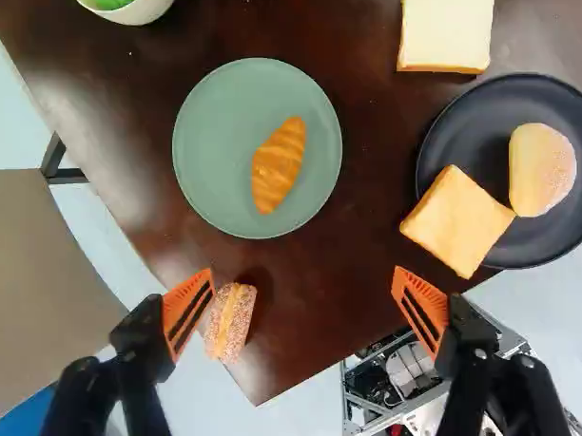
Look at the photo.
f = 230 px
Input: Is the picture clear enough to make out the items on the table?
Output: Yes, the items on the table are easy to make out, though the image is slightly soft.
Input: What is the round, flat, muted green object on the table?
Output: A plate
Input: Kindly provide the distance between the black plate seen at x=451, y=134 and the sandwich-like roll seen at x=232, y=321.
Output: 399 millimeters
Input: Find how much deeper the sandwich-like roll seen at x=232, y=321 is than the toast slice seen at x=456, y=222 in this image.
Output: 43 millimeters
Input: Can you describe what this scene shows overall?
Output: A gripper with two orange-tipped fingers is held over a dark brown table set with bread-like items. Some are on a green plate and a black plate, while others sit directly on the table. Part of a white bowl with something green in it shows at the top, and a pale floor is visible beyond the table.
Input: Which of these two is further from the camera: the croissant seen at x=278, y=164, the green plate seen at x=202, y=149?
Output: The green plate
